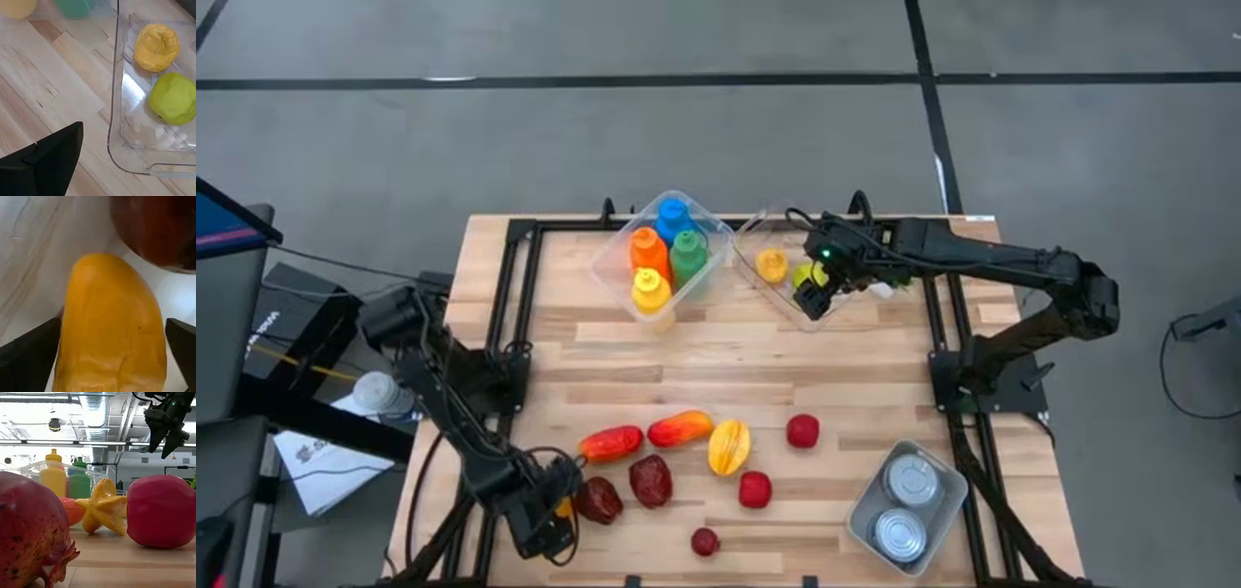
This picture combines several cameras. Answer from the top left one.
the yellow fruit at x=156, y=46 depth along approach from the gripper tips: 6.6 inches
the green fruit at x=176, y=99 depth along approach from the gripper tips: 4.8 inches
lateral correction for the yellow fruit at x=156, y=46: right by 1.4 inches
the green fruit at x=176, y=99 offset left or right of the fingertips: right by 2.2 inches
